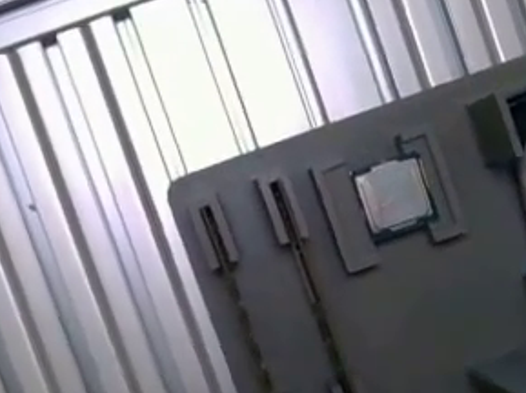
The small square silver chip at pixel <390, 195> needs to end up where the grey holder at pixel <432, 339> is; how far left/right, up/down and forward/back should it go by the camera's axes? In mm, please. Right 25 mm / down 73 mm / forward 14 mm
Is the small square silver chip at pixel <390, 195> wider than 60 mm in width? (yes/no) No
